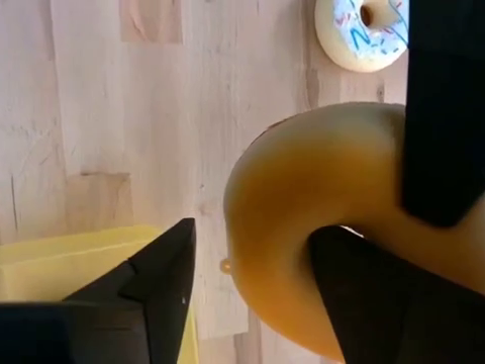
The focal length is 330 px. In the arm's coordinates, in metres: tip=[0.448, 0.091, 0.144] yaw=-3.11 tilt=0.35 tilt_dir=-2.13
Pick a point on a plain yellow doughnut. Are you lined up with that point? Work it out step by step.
Plain yellow doughnut: at (291, 203)
Going straight down, the gripper lands at: (259, 235)
Offset right in the image ≈ -0.001 m
Offset up in the image ≈ 0.015 m
Image right, in the arm's axes = (cos(yaw), sin(yaw)) = (cos(-3.11), sin(-3.11)) = (-1.000, -0.032)
Image up, in the arm's axes = (-sin(yaw), cos(yaw)) = (0.032, -1.000)
Move = offset right × image right + offset up × image up = -0.001 × (-1.000, -0.032) + 0.015 × (0.032, -1.000) = (0.001, -0.015) m
Goal = tip + move = (0.448, 0.091) + (0.001, -0.015) = (0.449, 0.076) m
Length of the move = √(0.001² + (-0.015)²) = 0.015 m
Lined up (within 0.02 m)? 0.015 < 0.02, so yes
